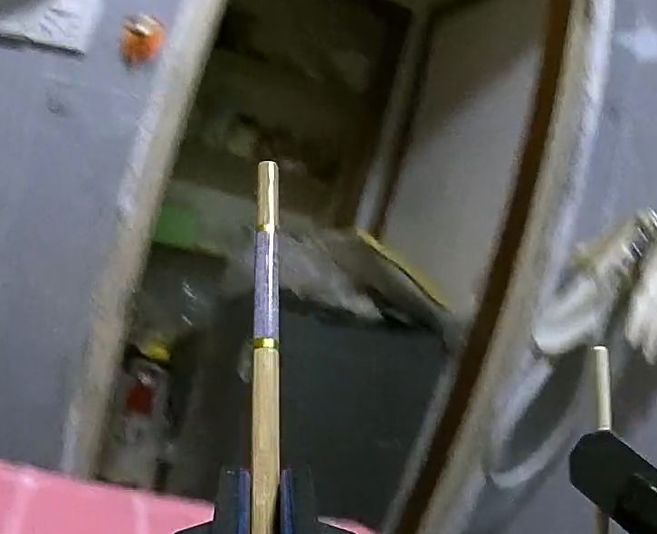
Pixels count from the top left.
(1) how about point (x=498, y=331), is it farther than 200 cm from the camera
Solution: No
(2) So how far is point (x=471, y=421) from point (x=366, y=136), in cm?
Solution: 140.8
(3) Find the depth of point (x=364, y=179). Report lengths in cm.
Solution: 216.4
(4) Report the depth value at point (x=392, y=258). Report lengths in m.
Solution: 1.335
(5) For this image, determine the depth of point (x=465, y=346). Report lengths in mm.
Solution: 1125
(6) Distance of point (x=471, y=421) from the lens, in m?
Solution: 1.034
